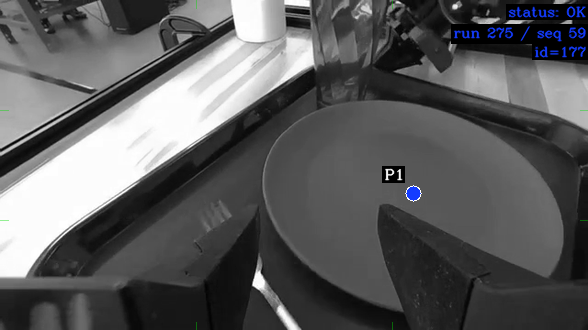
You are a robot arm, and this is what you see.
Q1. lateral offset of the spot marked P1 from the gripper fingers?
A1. The left/right gap between the gripper fingers and the spot marked P1 measures 9.8 centimetres to the right.

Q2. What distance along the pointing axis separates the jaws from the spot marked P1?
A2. In the gripper's forward direction, the gap from the tips to the spot marked P1 measures 15.4 centimetres.

